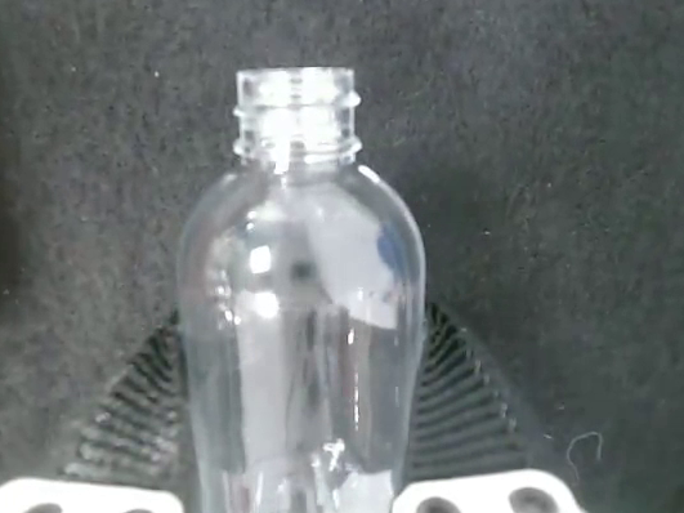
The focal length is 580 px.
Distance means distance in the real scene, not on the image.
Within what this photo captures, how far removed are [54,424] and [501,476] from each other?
10.9 centimetres

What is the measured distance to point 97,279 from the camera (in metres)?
0.14

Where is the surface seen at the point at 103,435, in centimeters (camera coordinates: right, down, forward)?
(-4.1, 3.1, 10.2)

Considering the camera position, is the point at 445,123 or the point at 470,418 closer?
the point at 470,418

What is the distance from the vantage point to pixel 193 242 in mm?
140

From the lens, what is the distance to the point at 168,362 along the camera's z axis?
12.2cm

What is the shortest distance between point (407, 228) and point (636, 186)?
0.05m

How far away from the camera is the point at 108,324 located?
0.14 m

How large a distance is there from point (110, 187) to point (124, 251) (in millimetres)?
16

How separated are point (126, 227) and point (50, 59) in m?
0.04

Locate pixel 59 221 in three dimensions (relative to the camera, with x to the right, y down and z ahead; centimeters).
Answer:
(-6.8, -0.9, 14.0)

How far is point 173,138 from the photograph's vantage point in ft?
0.46

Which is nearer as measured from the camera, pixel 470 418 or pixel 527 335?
pixel 470 418

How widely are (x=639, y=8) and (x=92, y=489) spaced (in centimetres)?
14.6

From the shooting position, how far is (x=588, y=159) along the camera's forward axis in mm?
137

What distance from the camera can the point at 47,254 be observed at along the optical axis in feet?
0.46

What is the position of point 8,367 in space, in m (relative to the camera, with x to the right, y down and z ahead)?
(-0.082, 0.027, 0.143)

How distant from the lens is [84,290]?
0.14m

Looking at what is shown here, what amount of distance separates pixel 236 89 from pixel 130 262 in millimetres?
49

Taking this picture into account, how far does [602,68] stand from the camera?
134 millimetres

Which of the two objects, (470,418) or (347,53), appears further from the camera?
(347,53)
